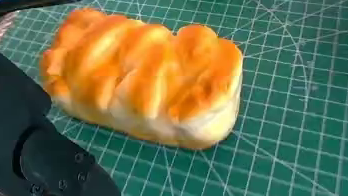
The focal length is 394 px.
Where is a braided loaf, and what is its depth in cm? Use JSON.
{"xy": [142, 86], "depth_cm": 18.8}
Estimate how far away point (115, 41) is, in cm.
20.4
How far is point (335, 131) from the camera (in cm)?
19.3
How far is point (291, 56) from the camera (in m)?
0.23
